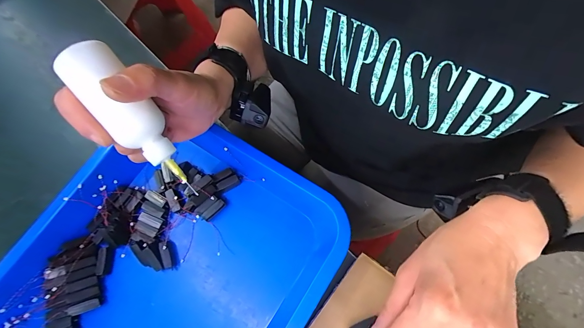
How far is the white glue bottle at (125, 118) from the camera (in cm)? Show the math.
Edge pixels: (68, 47), (198, 194)
Actual span ≈ 13.8 cm
Span in the image = √((198 − 68)² + (194 − 47)²) = 196 px
Focal length ≈ 300 px
Distance = focal length × actual span / span in the image = 300 × 13.8 / 196 = 21.1 cm
